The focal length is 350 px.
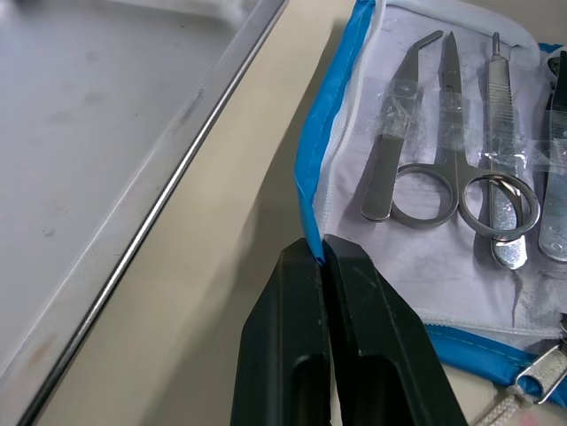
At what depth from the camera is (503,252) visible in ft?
0.349

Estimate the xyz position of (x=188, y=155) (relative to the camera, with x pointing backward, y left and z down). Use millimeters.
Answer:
(-130, 36, -21)

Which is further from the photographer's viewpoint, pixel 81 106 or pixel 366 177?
pixel 81 106

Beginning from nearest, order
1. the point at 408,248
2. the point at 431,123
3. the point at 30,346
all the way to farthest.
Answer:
the point at 30,346
the point at 408,248
the point at 431,123

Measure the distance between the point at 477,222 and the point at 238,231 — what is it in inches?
3.02

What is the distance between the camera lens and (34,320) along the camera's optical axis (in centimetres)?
9.8

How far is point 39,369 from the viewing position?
0.277ft

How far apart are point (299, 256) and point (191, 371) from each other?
0.044 m

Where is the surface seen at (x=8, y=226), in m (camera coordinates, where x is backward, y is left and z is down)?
(-0.119, 0.096, 0.005)

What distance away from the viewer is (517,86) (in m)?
0.149

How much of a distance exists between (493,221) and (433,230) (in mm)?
20

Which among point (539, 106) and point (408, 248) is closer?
point (408, 248)

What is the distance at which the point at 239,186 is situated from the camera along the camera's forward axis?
0.409 feet

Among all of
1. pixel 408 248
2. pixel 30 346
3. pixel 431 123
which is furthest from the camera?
pixel 431 123

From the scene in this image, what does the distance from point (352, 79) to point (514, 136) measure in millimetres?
66

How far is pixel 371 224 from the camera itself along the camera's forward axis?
0.112m

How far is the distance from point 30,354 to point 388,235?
0.103 m

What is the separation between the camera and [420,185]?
0.393 feet

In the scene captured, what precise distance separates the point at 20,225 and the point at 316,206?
0.102 m

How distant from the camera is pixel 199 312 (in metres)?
0.101

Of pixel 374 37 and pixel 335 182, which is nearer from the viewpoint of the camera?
pixel 335 182

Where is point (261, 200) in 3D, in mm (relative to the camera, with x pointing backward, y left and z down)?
(-121, 8, -5)

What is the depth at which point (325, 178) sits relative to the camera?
0.117m
